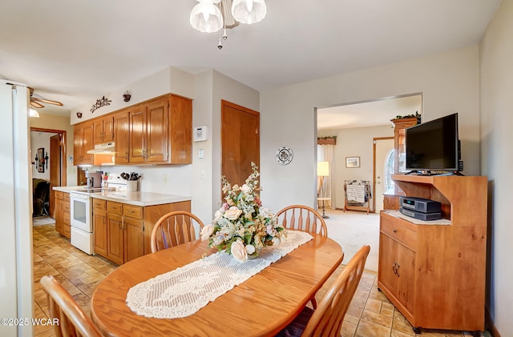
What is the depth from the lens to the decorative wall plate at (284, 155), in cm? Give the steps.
Edges: (284, 146), (284, 165)
Actual span across the line of sight: about 26.9 cm
Apparent span = 165 - 146 = 19 px
Focal length: about 240 px
Depth = focal length * actual span / apparent span = 240 * 26.9 / 19 = 339.8 cm
